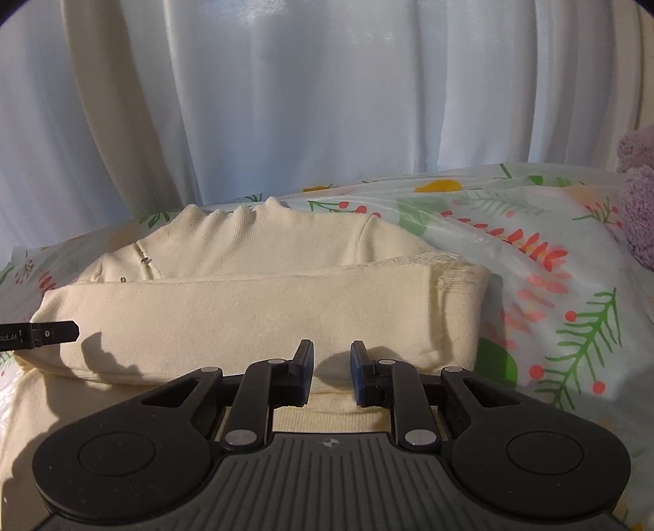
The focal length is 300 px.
**Question:** Less than 20 inches between the lens and the cream sweater @ [254, 302]?
**Answer:** yes

**Question:** Camera-to-point [388, 192] range? Measure in inches.
**Answer:** 13.6 inches.

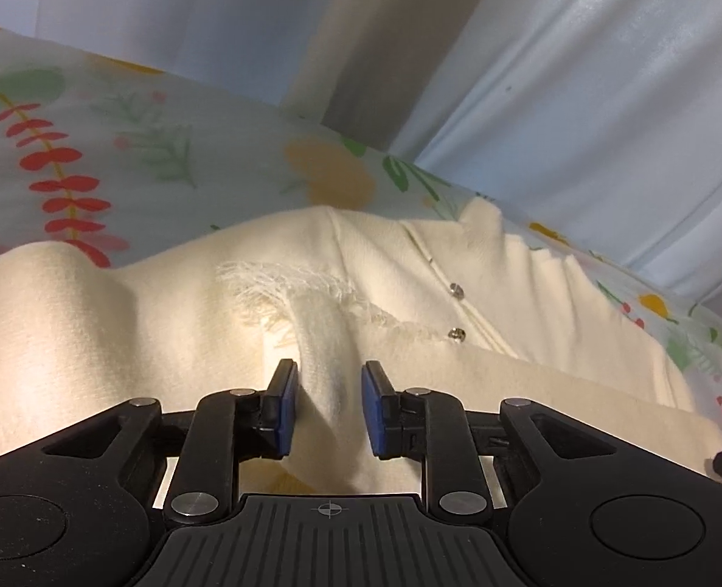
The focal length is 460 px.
**Question:** Less than 1 inch between the lens and point [536, 474]?
**Answer:** no

**Question:** Camera-to-point [447, 13] range? Measure in inches.
**Answer:** 11.2 inches.

